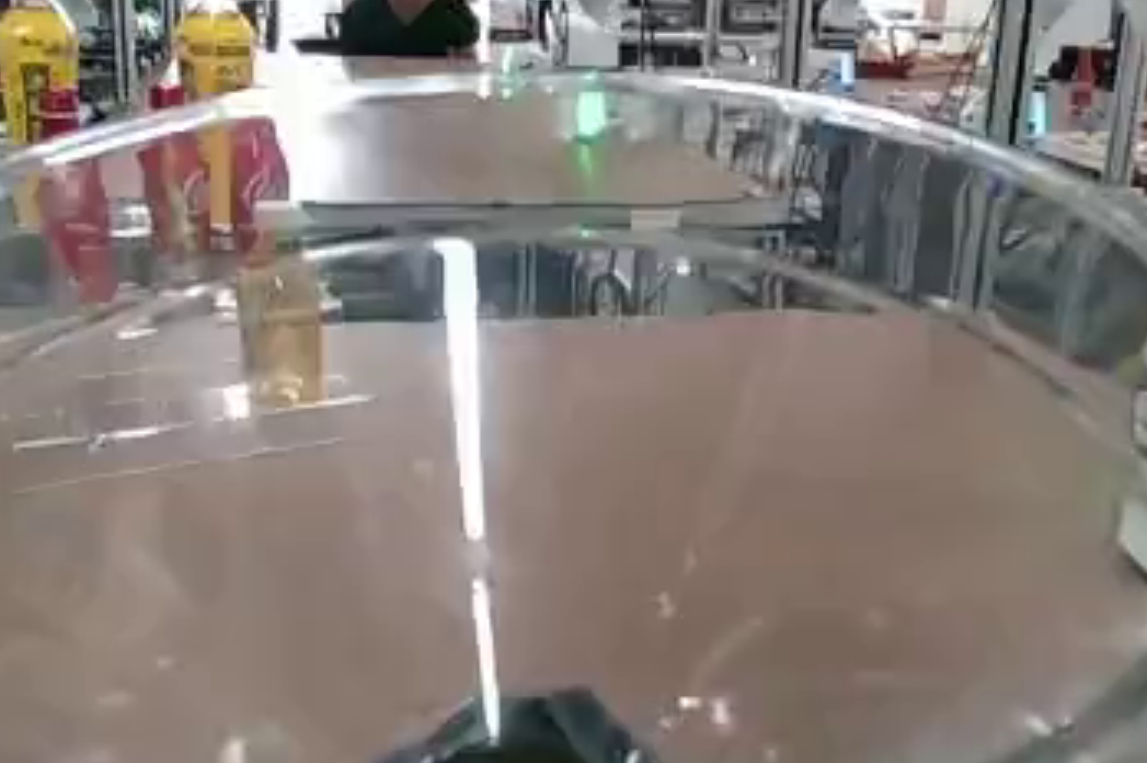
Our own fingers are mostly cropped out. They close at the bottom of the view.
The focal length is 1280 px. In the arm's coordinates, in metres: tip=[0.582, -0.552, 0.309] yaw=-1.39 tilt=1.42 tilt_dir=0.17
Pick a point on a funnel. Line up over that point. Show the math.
Funnel: pixel (445, 504)
Where the gripper would land: (543, 734)
Error right in the picture ≈ -0.012 m
Error up in the picture ≈ 0.010 m
Picture right, in the arm's axes = (cos(yaw), sin(yaw)) = (cos(-1.39), sin(-1.39)) = (0.180, -0.984)
Picture up, in the arm's axes = (-sin(yaw), cos(yaw)) = (0.984, 0.180)
Move = error right * picture right + error up * picture up = -0.012 * (0.180, -0.984) + 0.010 * (0.984, 0.180) = (0.008, 0.014) m
Goal = tip + move = (0.582, -0.552) + (0.008, 0.014) = (0.590, -0.538) m
Length of the move = sqrt(0.008^2 + 0.014^2) = 0.016 m
Lined up before the move (within 0.02 m)? 0.016 < 0.02, so yes
